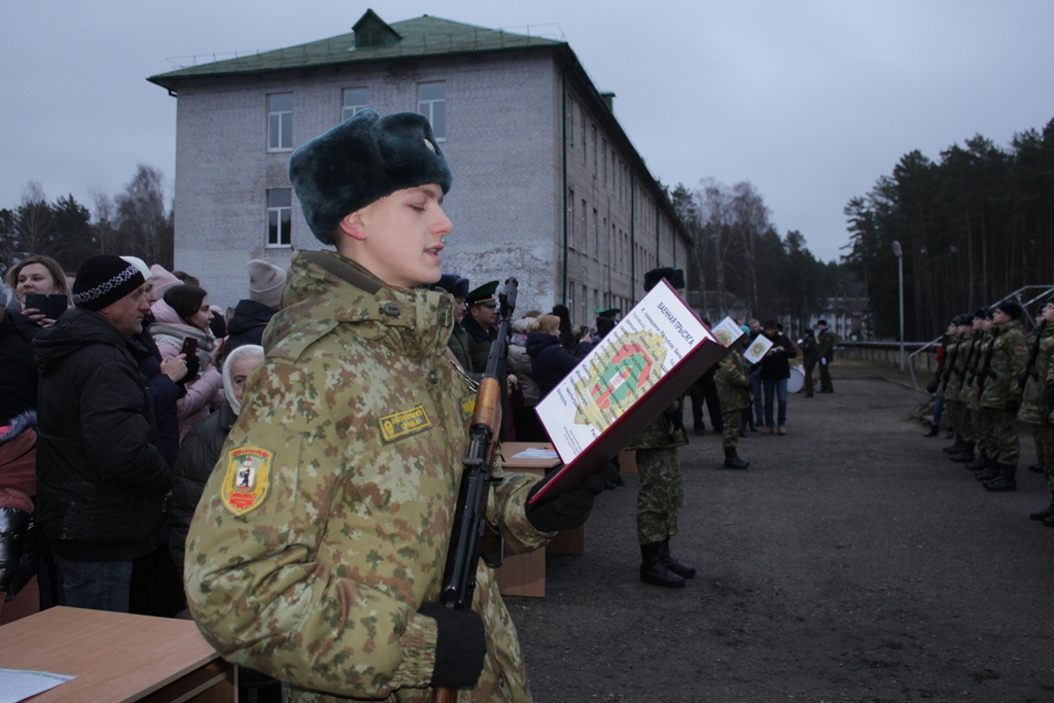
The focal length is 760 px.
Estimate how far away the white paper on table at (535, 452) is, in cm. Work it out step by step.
Edges: (512, 455), (557, 456)
True size ≈ 36.0 cm
Size in the image = √((557 − 512)² + (456 − 455)²) = 45 px
Depth = focal length × true size ÷ size in the image = 760 × 36.0 ÷ 45 = 608.0 cm
